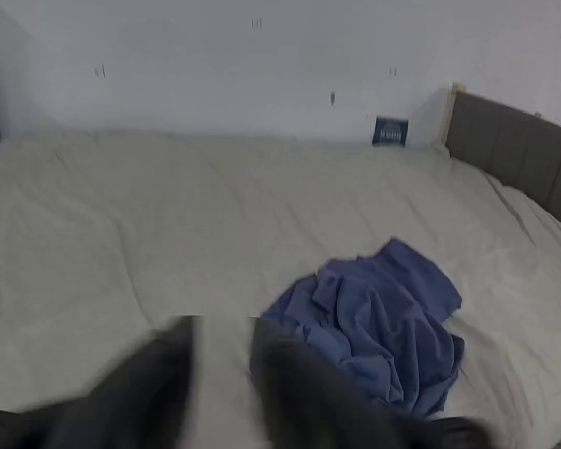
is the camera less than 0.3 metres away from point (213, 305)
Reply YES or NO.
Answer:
NO.
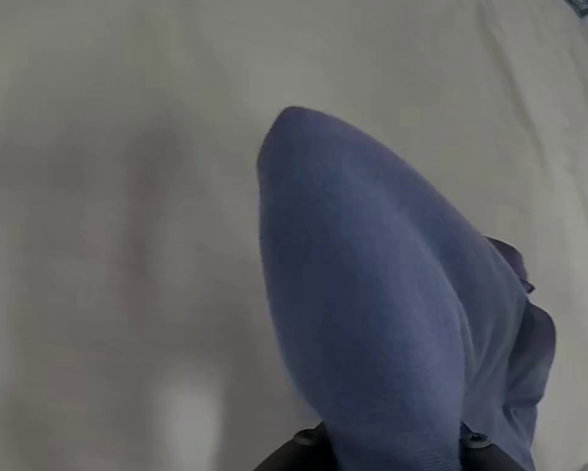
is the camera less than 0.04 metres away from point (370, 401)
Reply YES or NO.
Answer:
NO.
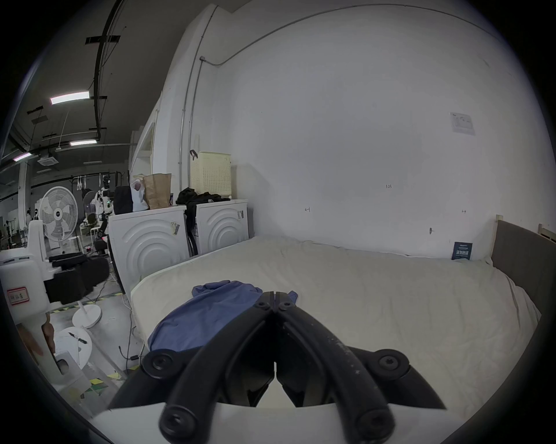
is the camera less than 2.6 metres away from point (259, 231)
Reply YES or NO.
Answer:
YES.
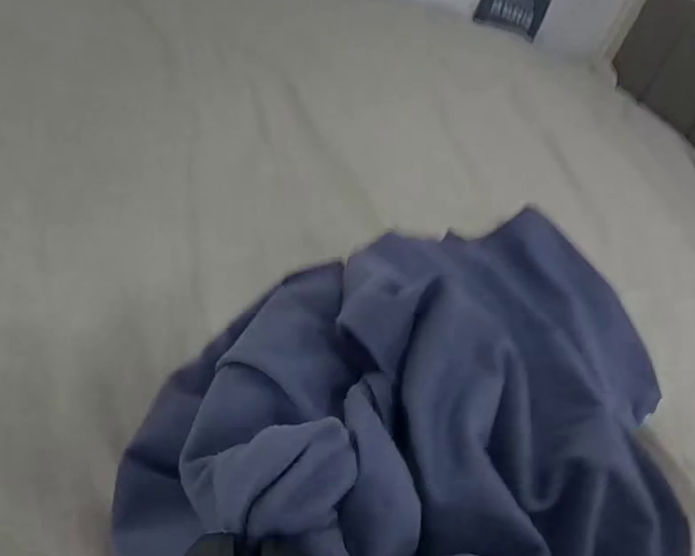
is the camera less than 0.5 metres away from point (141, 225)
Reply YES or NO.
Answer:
YES.
